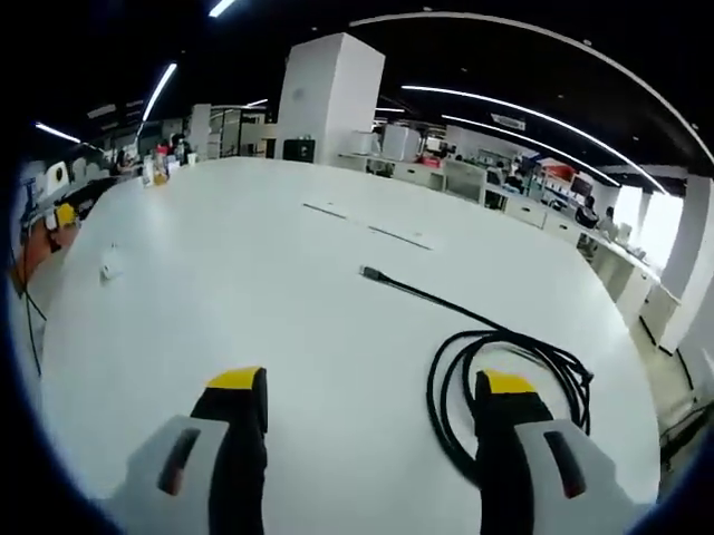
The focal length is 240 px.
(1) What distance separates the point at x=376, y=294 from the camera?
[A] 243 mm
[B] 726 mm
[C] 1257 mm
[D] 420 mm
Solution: [A]
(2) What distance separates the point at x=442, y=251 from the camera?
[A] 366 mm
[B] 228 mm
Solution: [A]
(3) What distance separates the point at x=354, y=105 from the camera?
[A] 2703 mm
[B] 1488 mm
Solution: [A]
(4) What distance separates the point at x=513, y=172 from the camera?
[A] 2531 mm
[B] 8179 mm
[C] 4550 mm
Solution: [C]
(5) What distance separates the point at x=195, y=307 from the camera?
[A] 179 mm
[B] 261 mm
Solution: [A]
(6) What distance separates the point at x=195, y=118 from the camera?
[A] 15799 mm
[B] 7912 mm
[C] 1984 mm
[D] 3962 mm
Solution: [D]
